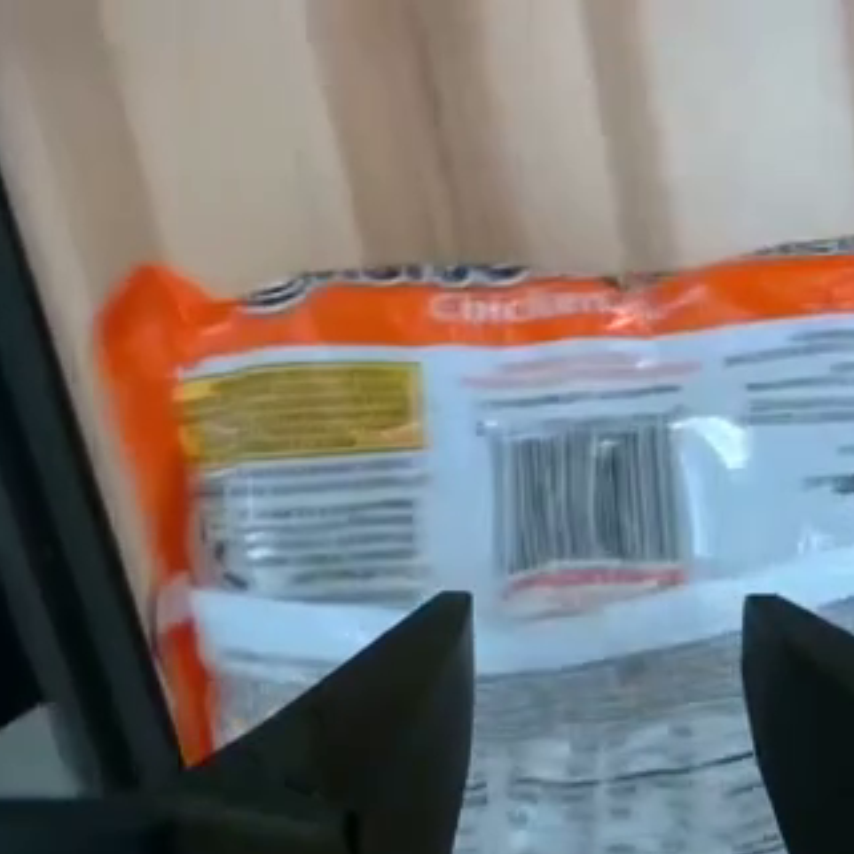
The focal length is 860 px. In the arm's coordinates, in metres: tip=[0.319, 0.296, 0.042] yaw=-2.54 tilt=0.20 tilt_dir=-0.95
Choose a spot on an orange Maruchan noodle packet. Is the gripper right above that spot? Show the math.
Orange Maruchan noodle packet: pixel (583, 506)
Going straight down, the gripper lands at: (599, 575)
Error right in the image ≈ -0.002 m
Error up in the image ≈ 0.011 m
Image right, in the arm's axes = (cos(yaw), sin(yaw)) = (cos(-2.54), sin(-2.54)) = (-0.824, -0.566)
Image up, in the arm's axes = (-sin(yaw), cos(yaw)) = (0.566, -0.824)
Move = error right · image right + error up · image up = -0.002 · (-0.824, -0.566) + 0.011 · (0.566, -0.824) = (0.008, -0.008) m
Goal = tip + move = (0.319, 0.296) + (0.008, -0.008) = (0.327, 0.288) m
Length of the move = √(0.008² + (-0.008)²) = 0.011 m
Lined up (within 0.02 m)? 0.011 < 0.02, so yes
